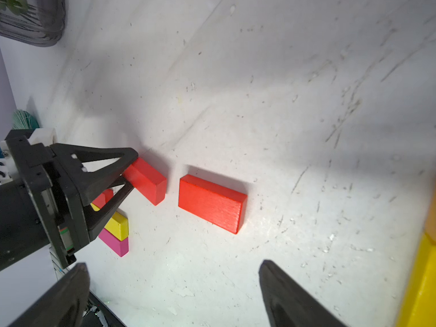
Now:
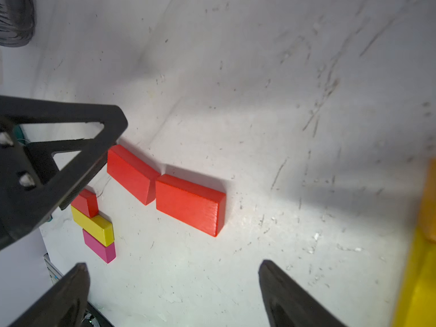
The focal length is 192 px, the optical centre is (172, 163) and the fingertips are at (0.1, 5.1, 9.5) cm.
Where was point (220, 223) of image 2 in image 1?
[241, 222]
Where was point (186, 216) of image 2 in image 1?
[207, 213]
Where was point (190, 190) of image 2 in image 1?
[213, 190]
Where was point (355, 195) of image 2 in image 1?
[370, 201]
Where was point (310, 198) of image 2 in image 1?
[328, 203]
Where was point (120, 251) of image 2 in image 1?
[134, 246]
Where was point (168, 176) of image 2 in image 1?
[191, 176]
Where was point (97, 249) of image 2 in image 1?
[111, 243]
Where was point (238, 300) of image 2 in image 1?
[251, 295]
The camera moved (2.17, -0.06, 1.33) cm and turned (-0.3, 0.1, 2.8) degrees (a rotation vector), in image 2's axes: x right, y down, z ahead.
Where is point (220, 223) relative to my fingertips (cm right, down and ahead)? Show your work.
In image 1: (241, 222)
Lens distortion: small
With the camera's turn undone = (241, 222) rotated by (0.3, -0.1, -2.8) degrees = (243, 217)
Parallax in x = 243 - 220 = 23 px
Pixels from centre = 243 - 172 = 71 px
Depth = (focal length · move right - pixels from centre · move ahead) / parallax = (192 · 2.17 - 71 · 1.33) / 23 = (416.64 - 94.43) / 23 = 322.21 / 23 = 14.0 cm
Right of the camera ≈ 3.6 cm
Down from the camera ≈ 4.1 cm
Offset = (right, down, depth) - fingertips = (3.6, 4.1, 14.0) - (0.1, 5.1, 9.5) = (3.5, -1.0, 4.5) cm
Between the fingers? no
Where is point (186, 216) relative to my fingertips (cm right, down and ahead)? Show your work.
In image 1: (207, 213)
Lens distortion: small
With the camera's turn undone = (207, 213) rotated by (0.3, -0.1, -2.8) degrees = (209, 210)
Parallax in x = 209 - 186 = 23 px
Pixels from centre = 209 - 172 = 37 px
Depth = (focal length · move right - pixels from centre · move ahead) / parallax = (192 · 2.17 - 37 · 1.33) / 23 = (416.64 - 49.21) / 23 = 367.43 / 23 = 16.0 cm
Right of the camera ≈ 1.2 cm
Down from the camera ≈ 4.1 cm
Offset = (right, down, depth) - fingertips = (1.2, 4.1, 16.0) - (0.1, 5.1, 9.5) = (1.1, -1.0, 6.5) cm
Between the fingers? no
